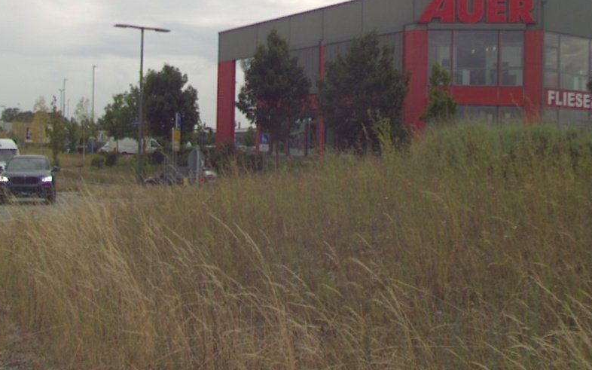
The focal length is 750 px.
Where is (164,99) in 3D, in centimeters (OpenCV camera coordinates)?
(-999, -634, 5608)

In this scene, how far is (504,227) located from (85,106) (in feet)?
227

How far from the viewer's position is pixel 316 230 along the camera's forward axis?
8.13 meters

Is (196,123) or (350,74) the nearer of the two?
(350,74)

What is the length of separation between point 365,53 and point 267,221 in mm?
34858

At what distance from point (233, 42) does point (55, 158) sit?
699 inches

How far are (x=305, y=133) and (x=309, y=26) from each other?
762 cm

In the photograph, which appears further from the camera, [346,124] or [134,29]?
[346,124]

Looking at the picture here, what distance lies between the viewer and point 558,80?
48.0 metres

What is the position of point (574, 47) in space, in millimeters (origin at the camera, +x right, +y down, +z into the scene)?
(21295, -10487, 60495)

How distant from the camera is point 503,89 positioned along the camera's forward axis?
154 feet

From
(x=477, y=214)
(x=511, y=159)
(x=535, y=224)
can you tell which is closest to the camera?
(x=535, y=224)

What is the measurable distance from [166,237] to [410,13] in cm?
4047

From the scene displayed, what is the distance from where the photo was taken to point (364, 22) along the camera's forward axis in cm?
5037

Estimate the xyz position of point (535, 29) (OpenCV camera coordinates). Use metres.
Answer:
(14.31, -9.18, 46.81)

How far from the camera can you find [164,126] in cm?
5579

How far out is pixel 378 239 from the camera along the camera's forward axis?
762 centimetres

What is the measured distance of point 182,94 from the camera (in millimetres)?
56899

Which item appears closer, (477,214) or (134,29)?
(477,214)

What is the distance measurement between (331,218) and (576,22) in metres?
44.8

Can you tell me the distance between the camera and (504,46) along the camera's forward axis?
154 ft

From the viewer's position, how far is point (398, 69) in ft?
157

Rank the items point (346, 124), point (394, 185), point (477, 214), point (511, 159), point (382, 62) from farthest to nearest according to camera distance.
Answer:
point (382, 62) > point (346, 124) > point (394, 185) > point (511, 159) > point (477, 214)
